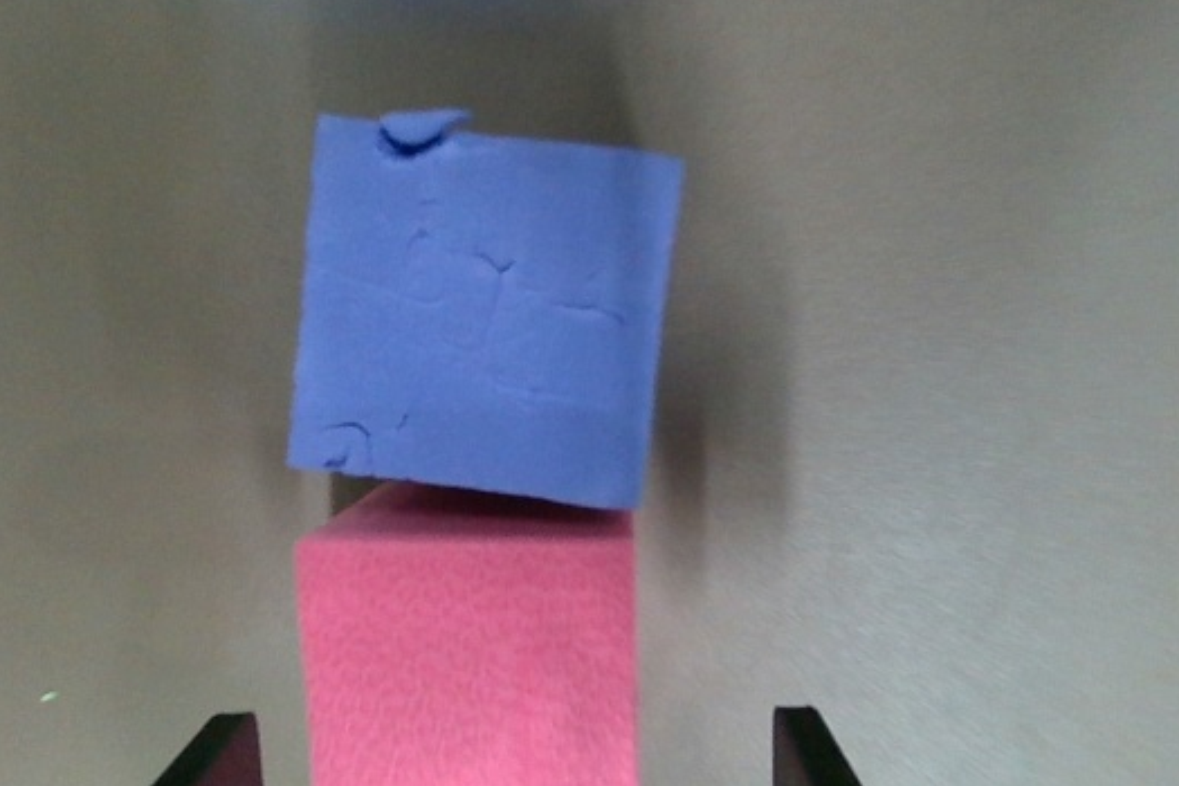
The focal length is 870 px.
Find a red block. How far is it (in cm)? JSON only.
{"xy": [470, 681], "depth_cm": 14.8}
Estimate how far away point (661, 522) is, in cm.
20.5
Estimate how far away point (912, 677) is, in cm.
20.1
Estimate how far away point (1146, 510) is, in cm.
19.1
